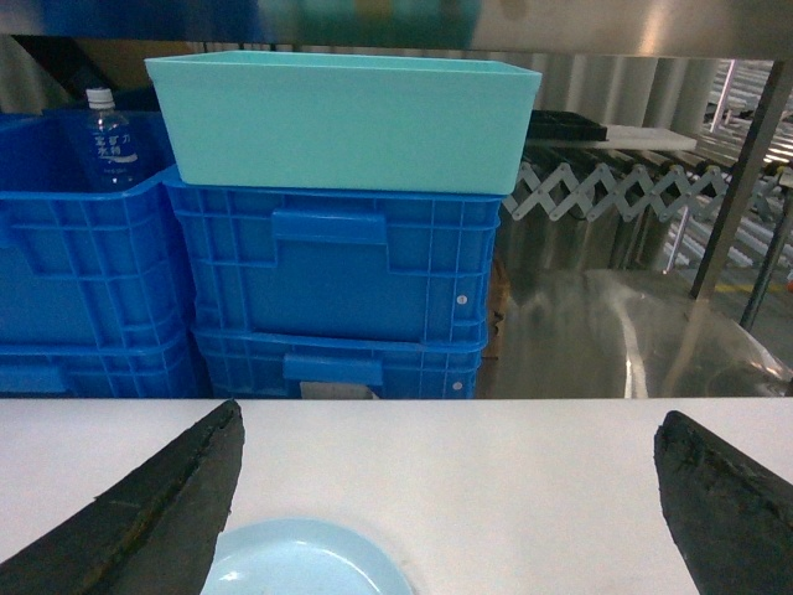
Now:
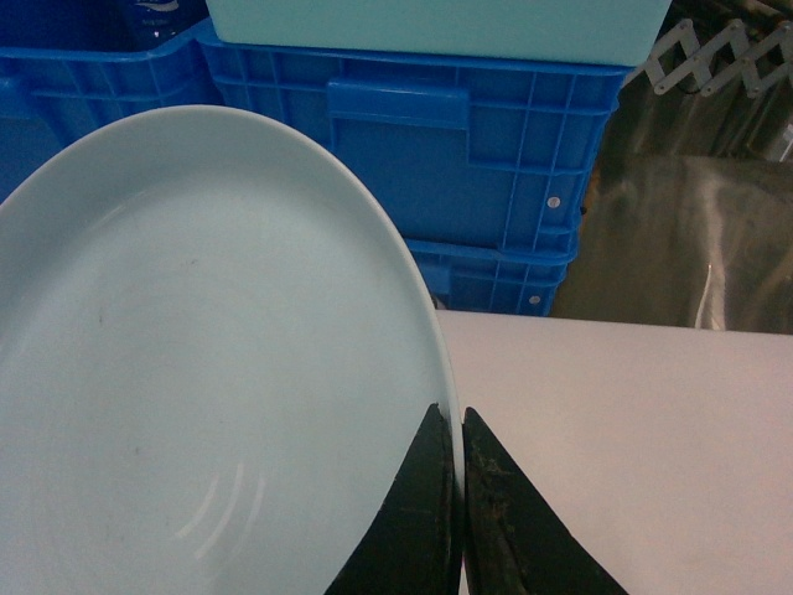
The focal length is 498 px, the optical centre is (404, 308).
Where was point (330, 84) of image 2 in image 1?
[274, 214]
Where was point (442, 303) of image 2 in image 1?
[376, 394]
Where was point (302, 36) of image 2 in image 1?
[251, 178]
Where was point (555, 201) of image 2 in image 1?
[463, 298]
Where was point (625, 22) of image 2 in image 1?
[493, 165]
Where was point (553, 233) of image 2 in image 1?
[465, 325]
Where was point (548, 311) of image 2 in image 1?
[471, 395]
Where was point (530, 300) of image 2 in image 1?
[454, 386]
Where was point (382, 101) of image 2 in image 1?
[315, 224]
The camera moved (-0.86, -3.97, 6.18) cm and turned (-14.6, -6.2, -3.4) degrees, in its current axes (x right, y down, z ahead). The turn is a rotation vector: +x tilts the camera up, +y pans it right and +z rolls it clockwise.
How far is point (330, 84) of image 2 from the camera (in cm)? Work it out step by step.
Same point in image 1: (274, 214)
Lens distortion: small
With the camera's turn undone = (274, 214) rotated by (14.6, 6.2, 3.4) degrees = (332, 70)
Shift in y = 70 - 84 = -14 px
Pixels from centre = 70 - 308 = -238 px
Depth = (focal length * move down - pixels from centre * move ahead) / shift = (498 * (-3.97) - (-238) * 6.18) / (-14) = (-1977.06 - (-1470.84)) / (-14) = -506.22 / (-14) = 36.2 cm
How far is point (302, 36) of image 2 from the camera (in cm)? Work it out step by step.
Same point in image 1: (251, 178)
Lens distortion: small
With the camera's turn undone = (251, 178) rotated by (14.6, 6.2, 3.4) degrees = (308, 27)
Shift in y = 27 - 36 = -9 px, too small to triangulate
Depth ≈ 34.1 cm
